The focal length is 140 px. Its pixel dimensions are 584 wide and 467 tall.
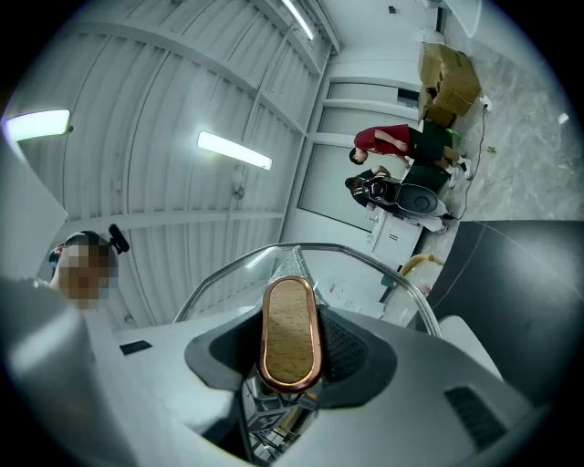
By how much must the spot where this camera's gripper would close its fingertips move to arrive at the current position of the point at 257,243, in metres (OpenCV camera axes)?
(-0.779, 0.074, 2.928)

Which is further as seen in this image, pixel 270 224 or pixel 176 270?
pixel 270 224

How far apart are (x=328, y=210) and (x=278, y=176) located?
1310mm

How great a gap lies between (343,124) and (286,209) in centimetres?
235.1

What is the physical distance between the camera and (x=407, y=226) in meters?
1.698

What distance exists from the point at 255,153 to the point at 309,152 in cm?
166.8

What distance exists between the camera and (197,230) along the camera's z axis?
5.690 feet

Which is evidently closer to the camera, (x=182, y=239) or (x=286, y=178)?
(x=182, y=239)

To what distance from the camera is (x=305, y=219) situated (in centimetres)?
312.4

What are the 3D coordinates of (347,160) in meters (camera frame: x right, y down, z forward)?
(1.148, -1.653, 2.558)

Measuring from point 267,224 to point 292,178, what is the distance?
1.180 metres

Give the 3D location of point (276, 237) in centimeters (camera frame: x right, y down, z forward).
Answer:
(-41.0, -1.8, 335.3)

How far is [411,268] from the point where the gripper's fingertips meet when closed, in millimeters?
887

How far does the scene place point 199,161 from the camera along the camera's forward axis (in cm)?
140.3

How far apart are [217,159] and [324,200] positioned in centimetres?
220.0

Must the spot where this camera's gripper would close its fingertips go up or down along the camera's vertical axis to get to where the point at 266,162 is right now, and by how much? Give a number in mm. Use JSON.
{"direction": "up", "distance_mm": 1216}

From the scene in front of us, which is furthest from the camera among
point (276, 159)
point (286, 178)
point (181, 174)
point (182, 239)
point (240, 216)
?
point (286, 178)

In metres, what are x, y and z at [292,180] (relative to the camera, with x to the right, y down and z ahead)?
(-0.006, -1.289, 2.898)

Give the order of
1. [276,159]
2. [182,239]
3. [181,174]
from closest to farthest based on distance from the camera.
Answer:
[181,174], [182,239], [276,159]

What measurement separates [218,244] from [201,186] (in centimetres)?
98.4

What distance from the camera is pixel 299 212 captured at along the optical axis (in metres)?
3.169

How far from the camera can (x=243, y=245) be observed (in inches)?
104.68

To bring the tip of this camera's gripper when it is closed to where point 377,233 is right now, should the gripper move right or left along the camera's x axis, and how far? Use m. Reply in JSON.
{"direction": "right", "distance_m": 1.319}

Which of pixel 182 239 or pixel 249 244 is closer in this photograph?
pixel 182 239

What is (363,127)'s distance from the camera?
7.316 feet

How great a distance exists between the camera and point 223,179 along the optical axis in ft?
5.876

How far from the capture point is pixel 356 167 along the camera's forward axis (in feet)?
8.177
